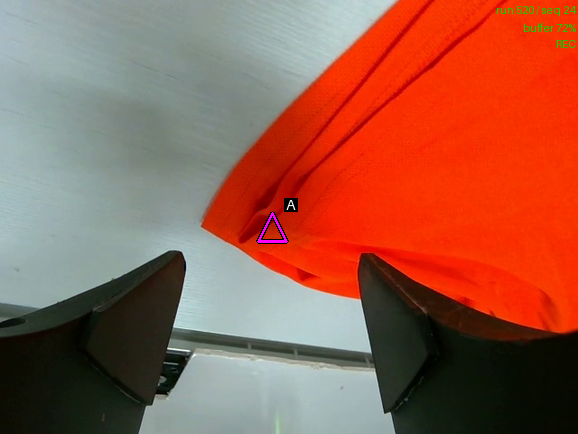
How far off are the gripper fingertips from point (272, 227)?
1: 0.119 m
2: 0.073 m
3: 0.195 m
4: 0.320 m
2: 0.073 m

